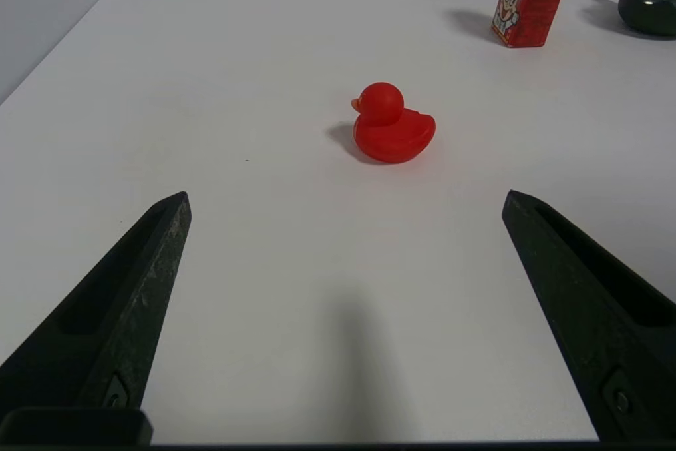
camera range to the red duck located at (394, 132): 30.5 centimetres.
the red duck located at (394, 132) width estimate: 4.3 centimetres.
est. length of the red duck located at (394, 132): 6.1 centimetres.
